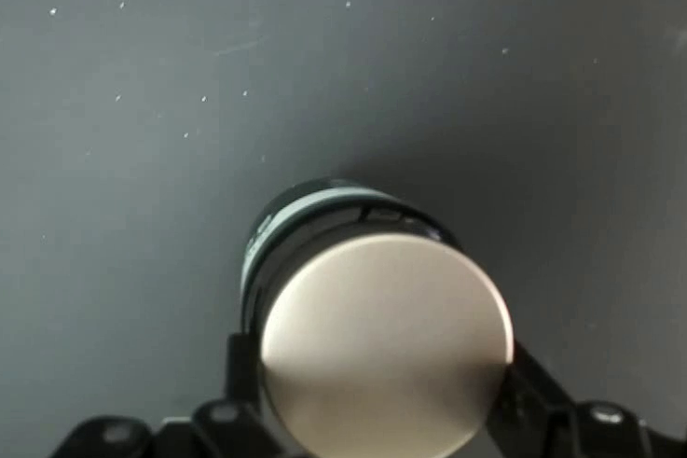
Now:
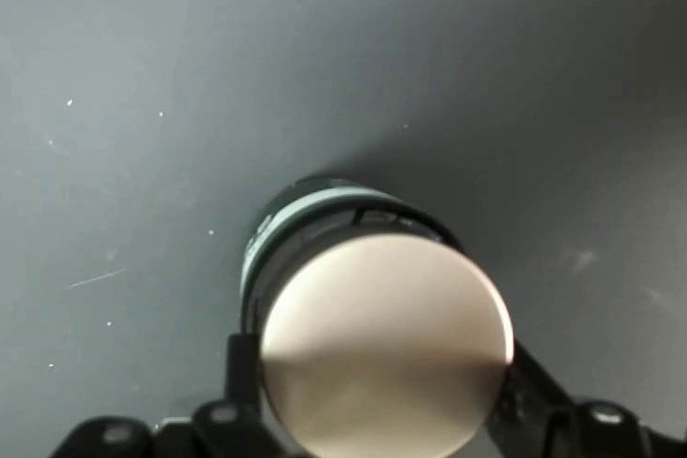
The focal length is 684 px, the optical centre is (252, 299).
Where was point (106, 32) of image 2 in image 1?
out of view
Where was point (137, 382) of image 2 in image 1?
[264, 154]
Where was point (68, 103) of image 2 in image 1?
out of view
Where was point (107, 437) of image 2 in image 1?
on the gripper
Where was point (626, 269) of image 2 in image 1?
out of view
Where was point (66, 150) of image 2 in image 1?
out of view
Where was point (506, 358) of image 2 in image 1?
on the gripper
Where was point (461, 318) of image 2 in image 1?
moved
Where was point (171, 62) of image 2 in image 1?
out of view
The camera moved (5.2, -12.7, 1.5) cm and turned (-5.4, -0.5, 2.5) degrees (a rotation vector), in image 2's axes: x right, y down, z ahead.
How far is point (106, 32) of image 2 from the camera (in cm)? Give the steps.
Same point in image 1: out of view, so can't triangulate
Estimated depth ≈ 24.0 cm
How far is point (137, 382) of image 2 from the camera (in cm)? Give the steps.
Same point in image 1: (264, 154)
Lens distortion: small
With the camera's turn undone = (264, 154) rotated by (5.4, 0.5, -2.5) degrees = (262, 85)
Shift in y = 85 - 382 = -297 px
Pixels from centre = 85 - 299 = -214 px
Depth = (focal length · move down - pixels from centre · move ahead) / shift = (684 · (-12.7) - (-214) · 1.5) / (-297) = (-8686.8 - (-321)) / (-297) = -8365.8 / (-297) = 28.2 cm
